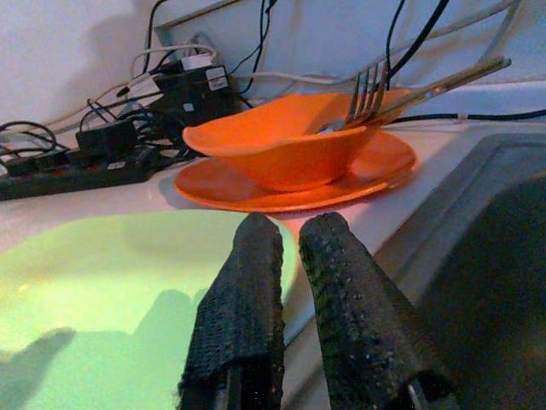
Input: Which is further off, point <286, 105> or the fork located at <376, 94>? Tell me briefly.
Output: Point <286, 105>, by depth.
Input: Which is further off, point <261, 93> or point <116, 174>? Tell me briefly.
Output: Point <261, 93>, by depth.
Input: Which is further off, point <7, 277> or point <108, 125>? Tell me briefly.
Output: Point <108, 125>, by depth.
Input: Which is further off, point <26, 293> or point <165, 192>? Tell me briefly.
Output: Point <165, 192>, by depth.
